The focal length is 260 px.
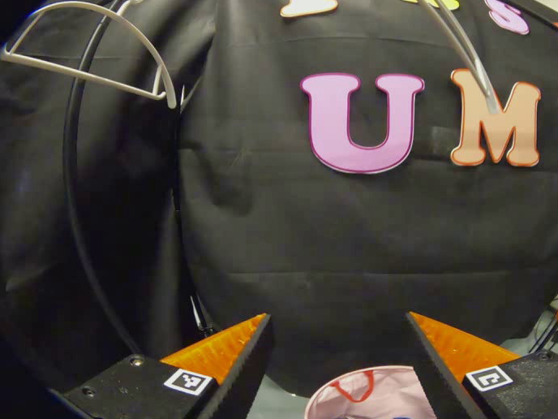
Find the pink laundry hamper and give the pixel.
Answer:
[377,393]

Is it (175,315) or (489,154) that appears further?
(175,315)

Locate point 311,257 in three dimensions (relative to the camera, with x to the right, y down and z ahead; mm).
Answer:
(78, 136, 642)

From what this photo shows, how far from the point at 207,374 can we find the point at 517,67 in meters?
0.941

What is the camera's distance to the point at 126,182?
482 mm

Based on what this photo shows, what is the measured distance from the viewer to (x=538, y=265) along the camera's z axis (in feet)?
1.411

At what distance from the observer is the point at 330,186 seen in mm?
601

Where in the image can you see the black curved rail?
(70, 174)

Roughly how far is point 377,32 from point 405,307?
34.01 inches

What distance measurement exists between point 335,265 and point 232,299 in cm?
31.7

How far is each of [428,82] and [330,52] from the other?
10.38 inches

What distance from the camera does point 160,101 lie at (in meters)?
0.531

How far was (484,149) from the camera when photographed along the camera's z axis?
48.1 centimetres

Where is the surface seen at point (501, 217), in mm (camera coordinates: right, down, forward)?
(585, 29, 503)

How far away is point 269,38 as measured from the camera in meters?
0.551

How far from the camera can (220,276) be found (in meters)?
0.690

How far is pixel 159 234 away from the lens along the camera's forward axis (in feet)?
1.969

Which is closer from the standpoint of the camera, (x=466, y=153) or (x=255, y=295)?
(x=466, y=153)
